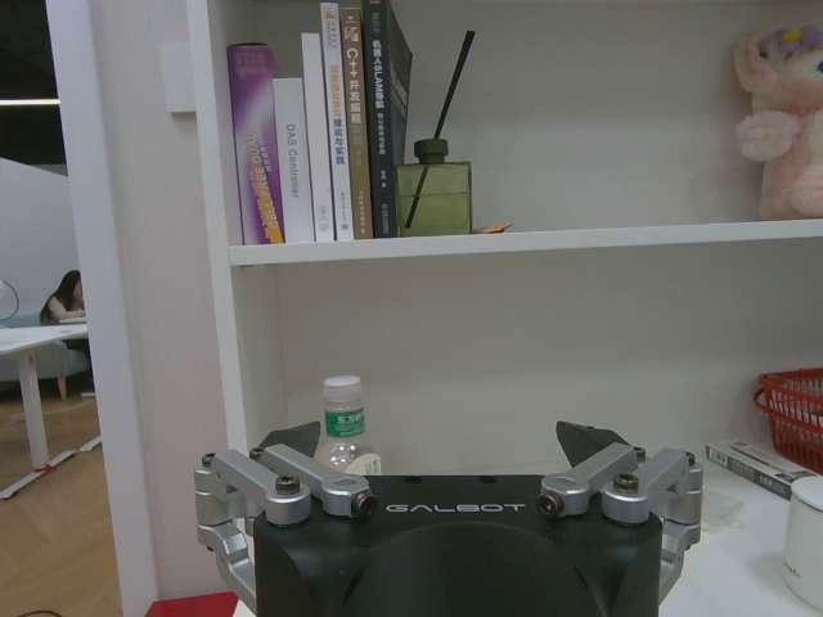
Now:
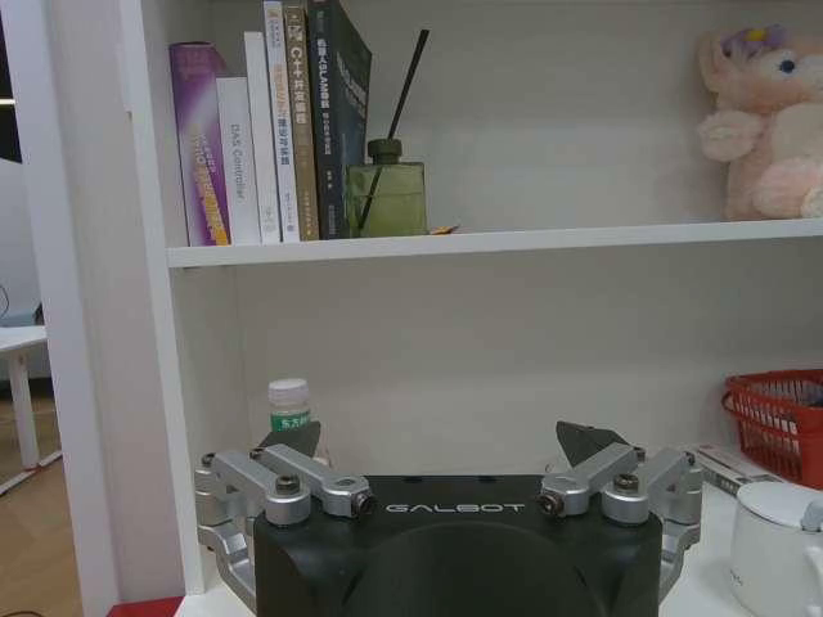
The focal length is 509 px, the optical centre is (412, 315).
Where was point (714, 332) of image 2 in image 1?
[745, 330]
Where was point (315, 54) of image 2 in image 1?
[370, 55]
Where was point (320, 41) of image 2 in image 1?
[375, 42]
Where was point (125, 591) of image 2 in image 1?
[163, 588]
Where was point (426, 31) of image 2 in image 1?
[472, 32]
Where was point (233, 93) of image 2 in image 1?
[289, 93]
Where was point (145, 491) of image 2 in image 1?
[184, 489]
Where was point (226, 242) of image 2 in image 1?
[281, 240]
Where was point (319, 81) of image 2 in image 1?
[374, 82]
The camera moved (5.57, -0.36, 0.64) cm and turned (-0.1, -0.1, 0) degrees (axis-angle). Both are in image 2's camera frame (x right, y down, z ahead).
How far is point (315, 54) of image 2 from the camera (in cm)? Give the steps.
Match in image 1: (370, 55)
Lens distortion: small
With the camera's turn undone = (370, 55) rotated by (0.1, 0.1, 0) degrees = (371, 54)
Shift in x = 371 − 315 = 56 px
Pixels from centre = 371 − 412 = -41 px
Depth = (focal length × move right − pixels from centre × move ahead) / shift = (509 × 5.57 − (-41) × 0.64) / 56 = (2835.13 − (-26.24)) / 56 = 2861.37 / 56 = 51.1 cm
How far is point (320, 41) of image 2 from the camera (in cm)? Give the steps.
Match in image 1: (375, 42)
Lens distortion: small
With the camera's turn undone = (375, 42) rotated by (0.1, 0.1, 0) degrees = (376, 41)
Shift in x = 376 − 320 = 56 px
Pixels from centre = 376 − 412 = -36 px
Depth = (focal length × move right − pixels from centre × move ahead) / shift = (509 × 5.57 − (-36) × 0.64) / 56 = (2835.13 − (-23.04)) / 56 = 2858.17 / 56 = 51.0 cm
